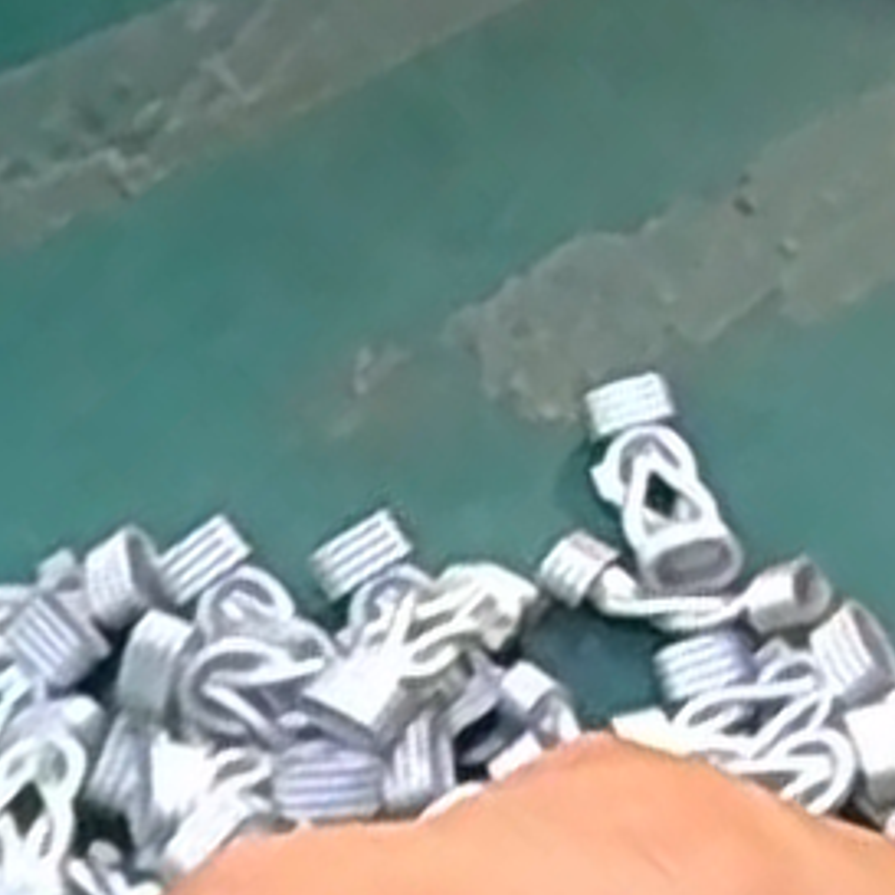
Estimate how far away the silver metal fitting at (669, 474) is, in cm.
37.7
